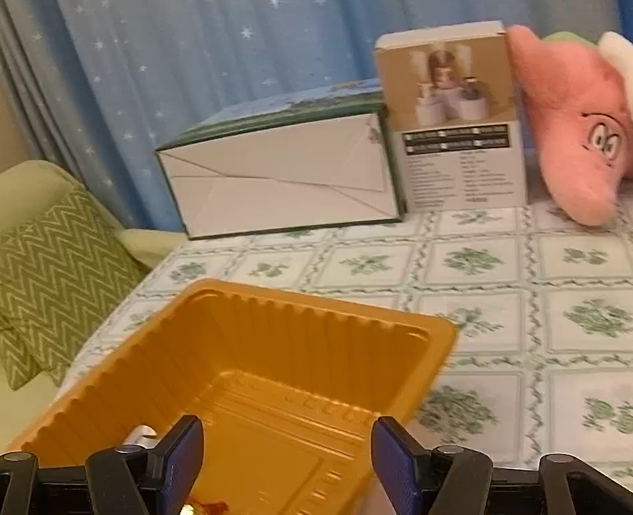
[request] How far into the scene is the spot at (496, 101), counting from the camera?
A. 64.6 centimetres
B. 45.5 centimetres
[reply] B
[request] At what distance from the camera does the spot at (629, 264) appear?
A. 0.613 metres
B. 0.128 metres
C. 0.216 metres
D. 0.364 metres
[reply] D
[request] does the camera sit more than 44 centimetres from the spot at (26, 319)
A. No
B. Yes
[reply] B
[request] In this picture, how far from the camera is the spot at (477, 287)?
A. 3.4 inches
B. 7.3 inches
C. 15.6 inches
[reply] C
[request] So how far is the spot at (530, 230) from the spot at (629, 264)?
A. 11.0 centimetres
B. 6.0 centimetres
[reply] A
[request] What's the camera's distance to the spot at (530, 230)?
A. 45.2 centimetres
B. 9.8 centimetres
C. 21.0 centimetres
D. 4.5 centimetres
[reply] A
